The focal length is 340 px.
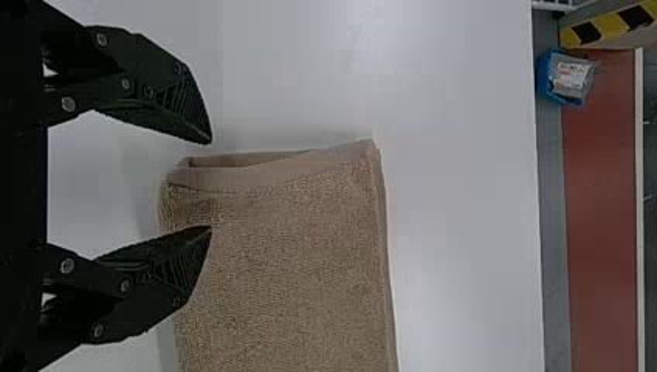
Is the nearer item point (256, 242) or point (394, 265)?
point (256, 242)

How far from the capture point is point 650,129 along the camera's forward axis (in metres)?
2.345

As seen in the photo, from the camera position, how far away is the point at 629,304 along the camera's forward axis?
2.339 metres

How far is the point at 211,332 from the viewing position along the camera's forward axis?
221mm

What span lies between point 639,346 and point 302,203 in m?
3.366

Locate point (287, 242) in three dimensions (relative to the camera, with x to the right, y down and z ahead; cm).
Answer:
(-3.0, 4.2, 24.3)

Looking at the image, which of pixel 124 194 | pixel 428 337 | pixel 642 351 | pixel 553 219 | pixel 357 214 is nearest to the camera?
pixel 124 194

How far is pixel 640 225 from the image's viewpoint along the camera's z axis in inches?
92.51

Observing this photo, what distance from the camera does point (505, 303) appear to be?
0.368m

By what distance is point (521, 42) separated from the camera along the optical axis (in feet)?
1.156

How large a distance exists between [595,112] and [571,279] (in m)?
1.012

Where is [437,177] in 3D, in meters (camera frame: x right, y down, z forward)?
(0.102, -0.007, 0.315)

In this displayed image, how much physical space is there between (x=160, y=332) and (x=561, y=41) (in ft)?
7.234

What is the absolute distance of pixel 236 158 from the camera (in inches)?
8.85

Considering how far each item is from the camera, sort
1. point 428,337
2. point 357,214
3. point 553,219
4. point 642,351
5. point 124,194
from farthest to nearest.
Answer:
point 642,351 → point 553,219 → point 428,337 → point 357,214 → point 124,194

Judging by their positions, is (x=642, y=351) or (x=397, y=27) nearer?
(x=397, y=27)

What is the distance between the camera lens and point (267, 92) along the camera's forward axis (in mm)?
240

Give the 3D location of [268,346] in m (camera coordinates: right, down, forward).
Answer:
(-0.043, 0.117, 0.241)

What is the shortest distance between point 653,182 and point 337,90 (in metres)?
3.184

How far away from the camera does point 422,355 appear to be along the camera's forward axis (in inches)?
12.62

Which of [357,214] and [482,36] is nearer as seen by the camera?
[357,214]

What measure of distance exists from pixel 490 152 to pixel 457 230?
3.45 inches

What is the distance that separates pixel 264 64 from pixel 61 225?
160mm
